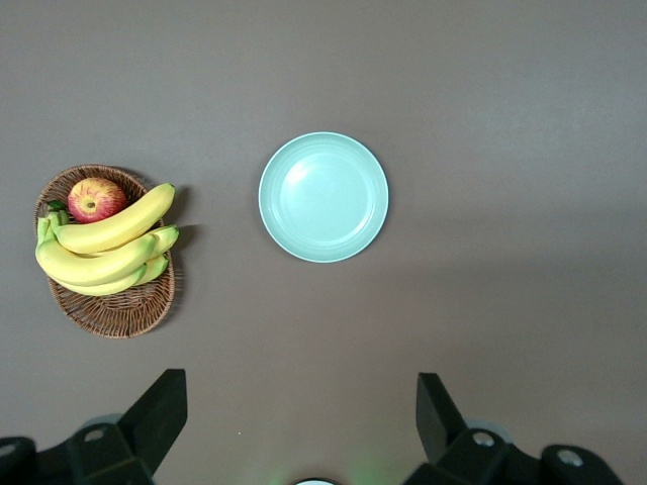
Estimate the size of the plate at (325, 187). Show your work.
Actual size ≈ 19.9 cm
Opposite edges: (323, 132), (323, 262)
Size in pixels = 262 - 132 = 130 px
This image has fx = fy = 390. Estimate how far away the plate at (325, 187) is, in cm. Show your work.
Depth = focal length · actual size / size in pixels = 390 · 19.9 / 130 = 59.7 cm
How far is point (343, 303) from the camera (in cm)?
65.4
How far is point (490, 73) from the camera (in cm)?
58.9
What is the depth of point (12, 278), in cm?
65.2
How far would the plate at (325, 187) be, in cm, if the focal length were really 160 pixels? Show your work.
Depth = focal length · actual size / size in pixels = 160 · 19.9 / 130 = 24.5 cm
